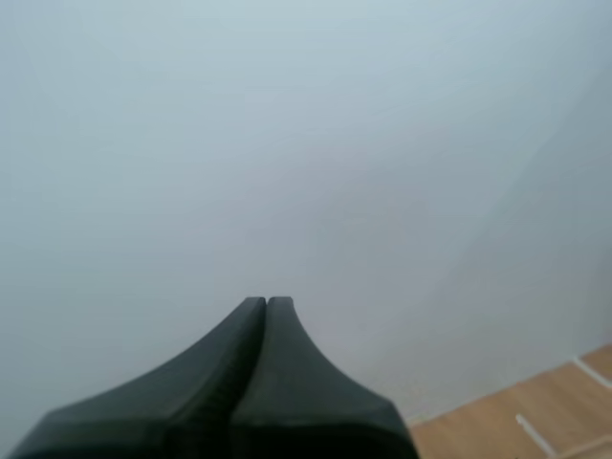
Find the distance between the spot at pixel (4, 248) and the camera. 42.6 centimeters, roughly.
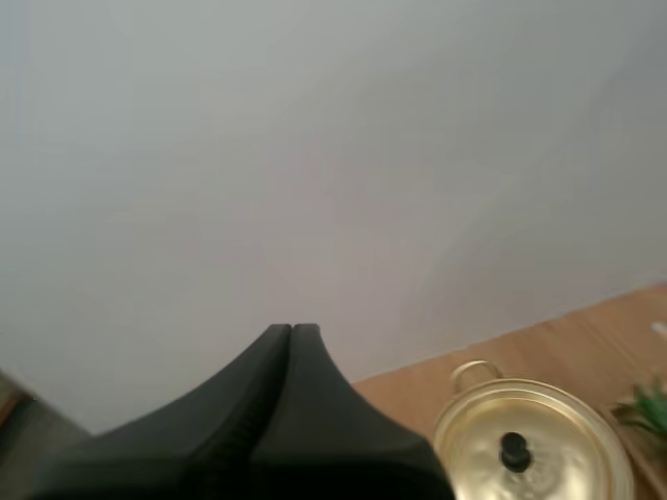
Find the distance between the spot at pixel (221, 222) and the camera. 42.1 centimeters, roughly.
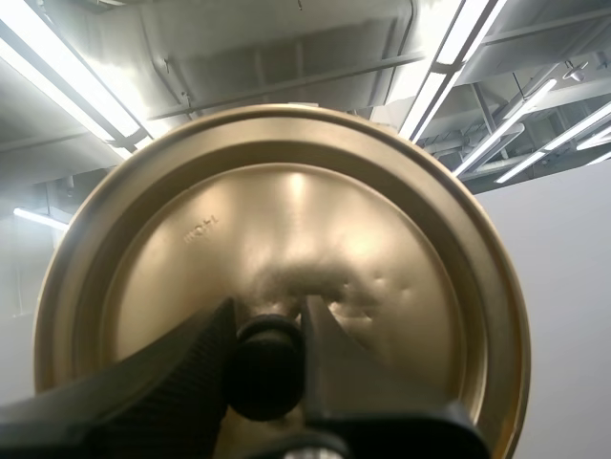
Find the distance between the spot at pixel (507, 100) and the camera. 352.6 centimeters, roughly.
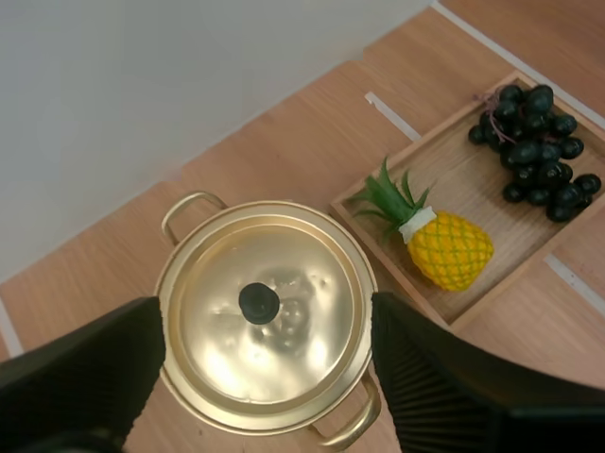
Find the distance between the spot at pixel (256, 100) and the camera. 40.8 centimeters, roughly.
